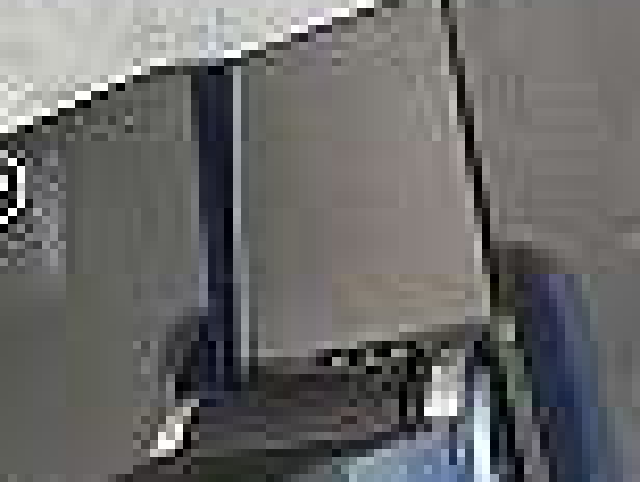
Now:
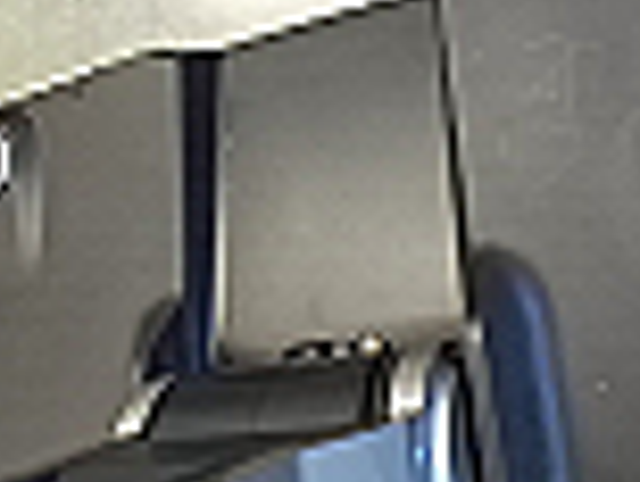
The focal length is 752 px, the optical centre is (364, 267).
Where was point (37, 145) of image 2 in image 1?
[52, 168]
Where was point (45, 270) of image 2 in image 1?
[69, 292]
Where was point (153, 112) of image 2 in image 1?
[168, 127]
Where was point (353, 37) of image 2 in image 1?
[361, 39]
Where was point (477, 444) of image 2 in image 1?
[518, 445]
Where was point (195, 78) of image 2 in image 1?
[206, 93]
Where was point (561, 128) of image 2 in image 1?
[580, 119]
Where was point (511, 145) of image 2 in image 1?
[530, 139]
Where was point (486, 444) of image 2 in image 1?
[526, 445]
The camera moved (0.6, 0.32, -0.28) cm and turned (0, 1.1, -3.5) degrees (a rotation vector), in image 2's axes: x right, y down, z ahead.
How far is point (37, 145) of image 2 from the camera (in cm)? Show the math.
In image 1: (52, 168)
Lens distortion: small
Corrected for the turn = (52, 168) rotated by (0, -1.1, 3.5) degrees = (42, 148)
Parallax in x = 42 − 37 = 5 px, too small to triangulate
Estimated depth ≈ 56.6 cm
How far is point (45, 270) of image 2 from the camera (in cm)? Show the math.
In image 1: (69, 292)
Lens distortion: small
Corrected for the turn = (69, 292) rotated by (0, -1.1, 3.5) degrees = (51, 274)
Parallax in x = 51 − 45 = 6 px, too small to triangulate
Estimated depth ≈ 54.6 cm
